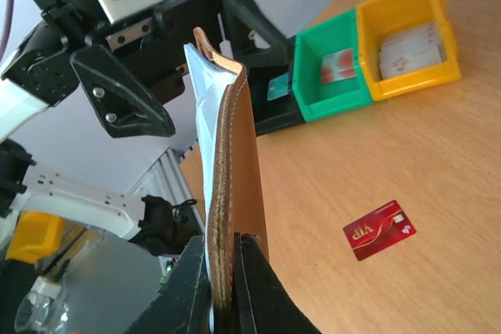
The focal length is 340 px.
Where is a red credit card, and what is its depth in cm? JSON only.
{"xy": [384, 226], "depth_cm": 46.2}
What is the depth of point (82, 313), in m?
0.814
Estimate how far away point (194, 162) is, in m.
0.830
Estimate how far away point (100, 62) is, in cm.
21.1
